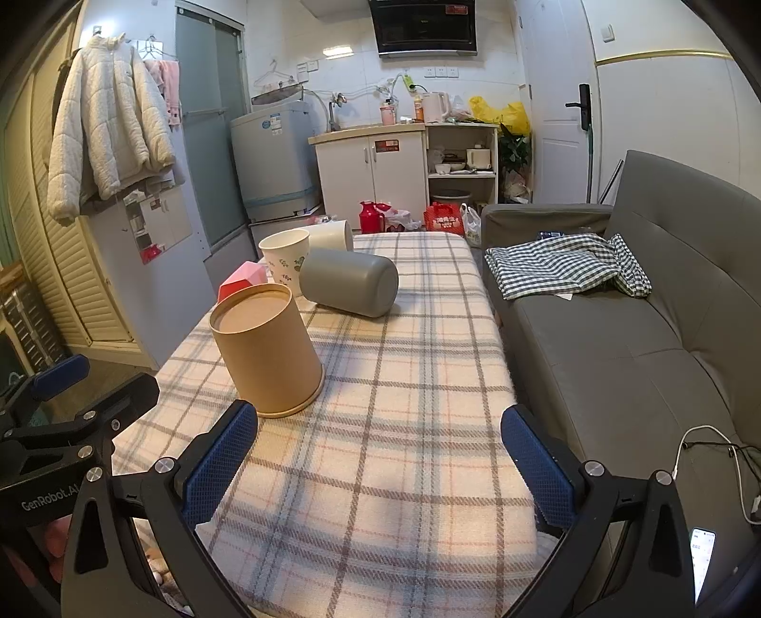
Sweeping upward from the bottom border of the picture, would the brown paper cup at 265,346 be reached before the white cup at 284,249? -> Yes.
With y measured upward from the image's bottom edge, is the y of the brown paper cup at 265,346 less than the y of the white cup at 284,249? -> Yes.
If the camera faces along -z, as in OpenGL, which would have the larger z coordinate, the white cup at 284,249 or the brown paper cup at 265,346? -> The brown paper cup.
